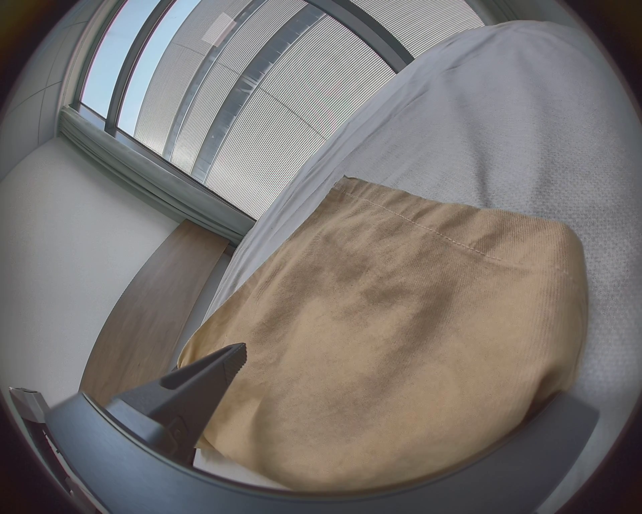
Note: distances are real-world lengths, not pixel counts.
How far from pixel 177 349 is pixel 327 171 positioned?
1037mm

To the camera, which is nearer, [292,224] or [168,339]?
[292,224]

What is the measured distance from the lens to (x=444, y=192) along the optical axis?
8.0 centimetres

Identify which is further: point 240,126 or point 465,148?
point 240,126

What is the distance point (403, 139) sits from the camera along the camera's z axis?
0.150m

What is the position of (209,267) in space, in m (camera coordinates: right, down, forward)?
(-0.735, 0.071, 1.036)

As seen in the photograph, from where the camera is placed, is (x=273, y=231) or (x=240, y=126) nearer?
(x=273, y=231)

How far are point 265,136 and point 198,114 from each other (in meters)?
0.490

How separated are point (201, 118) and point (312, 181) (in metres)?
1.094

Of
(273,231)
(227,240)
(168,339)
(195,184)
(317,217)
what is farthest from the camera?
(227,240)

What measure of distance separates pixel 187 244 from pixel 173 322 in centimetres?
53.9

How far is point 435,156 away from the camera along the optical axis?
0.324 feet

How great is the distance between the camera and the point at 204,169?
0.981m

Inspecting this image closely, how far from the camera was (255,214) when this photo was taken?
1.217m

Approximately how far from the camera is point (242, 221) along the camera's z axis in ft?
3.822

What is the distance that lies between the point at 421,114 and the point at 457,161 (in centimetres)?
12.2

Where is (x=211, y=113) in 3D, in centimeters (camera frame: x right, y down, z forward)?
(-66.4, -87.4, 75.9)

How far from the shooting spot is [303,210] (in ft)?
0.923

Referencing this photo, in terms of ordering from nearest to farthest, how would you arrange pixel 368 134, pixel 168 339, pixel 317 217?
pixel 317 217, pixel 368 134, pixel 168 339

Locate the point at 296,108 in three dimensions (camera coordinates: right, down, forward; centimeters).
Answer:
(-13.7, -83.3, 78.9)

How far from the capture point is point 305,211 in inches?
10.85

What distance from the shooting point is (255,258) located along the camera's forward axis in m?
0.400

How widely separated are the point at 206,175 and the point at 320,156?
0.959 metres
